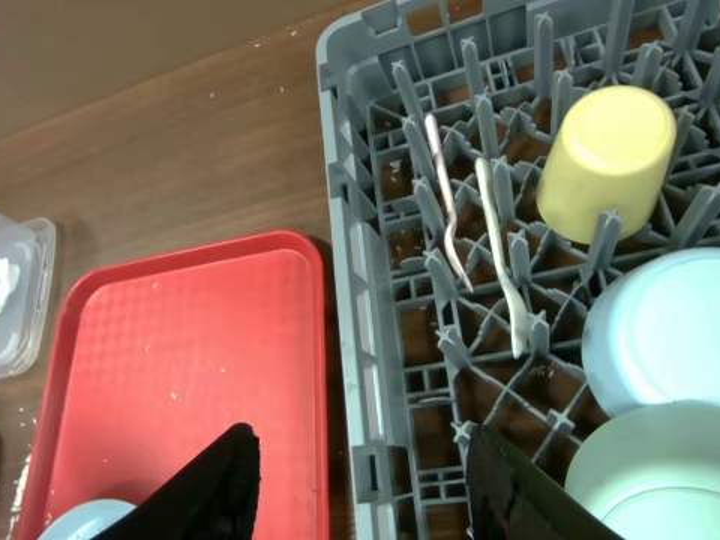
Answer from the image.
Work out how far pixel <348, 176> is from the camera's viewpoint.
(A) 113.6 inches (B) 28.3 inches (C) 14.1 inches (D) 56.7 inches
(C)
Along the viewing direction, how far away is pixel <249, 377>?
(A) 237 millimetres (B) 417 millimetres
(B)
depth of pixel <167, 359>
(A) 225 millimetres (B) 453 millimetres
(B)
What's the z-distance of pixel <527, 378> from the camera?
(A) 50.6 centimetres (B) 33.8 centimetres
(B)
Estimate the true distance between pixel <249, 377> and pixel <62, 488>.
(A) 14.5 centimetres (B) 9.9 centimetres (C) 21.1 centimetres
(C)
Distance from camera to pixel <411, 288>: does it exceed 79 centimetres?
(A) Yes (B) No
(B)
